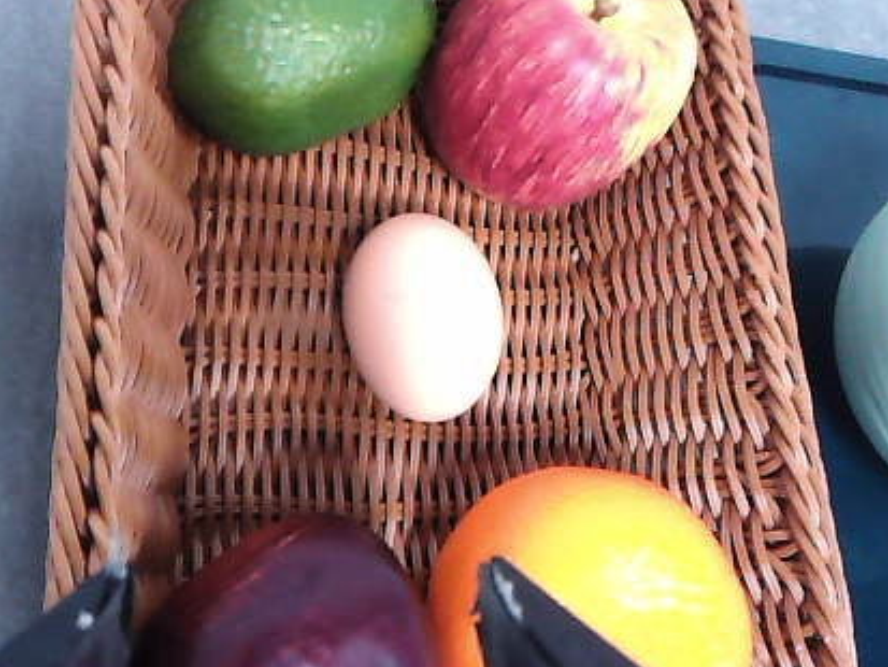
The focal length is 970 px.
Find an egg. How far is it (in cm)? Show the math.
Position in the image: (420, 304)
Opposite edges: (398, 218), (449, 419)
Size in the image = sqrt((449 - 398)**2 + (419 - 218)**2) = 207 px
Real size ~ 5.7 cm
Distance from the camera = focal length * real size / size in the image = 970 * 5.7 / 207 = 26.7 cm
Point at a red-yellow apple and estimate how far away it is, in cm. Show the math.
Position in the image: (562, 65)
Opposite edges: (456, 8), (655, 141)
Size in the image = sqrt((655 - 456)**2 + (141 - 8)**2) = 239 px
Real size ~ 6.7 cm
Distance from the camera = focal length * real size / size in the image = 970 * 6.7 / 239 = 27.2 cm
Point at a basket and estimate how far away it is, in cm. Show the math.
Position in the image: (218, 412)
Opposite edges: (62, 295), (795, 329)
Size in the image = sqrt((795 - 62)**2 + (329 - 295)**2) = 734 px
Real size ~ 19.6 cm
Distance from the camera = focal length * real size / size in the image = 970 * 19.6 / 734 = 25.9 cm
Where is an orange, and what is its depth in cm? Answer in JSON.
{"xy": [611, 545], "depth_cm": 23.1}
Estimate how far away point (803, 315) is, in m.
0.352
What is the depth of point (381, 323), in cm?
26.2
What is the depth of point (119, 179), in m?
0.227
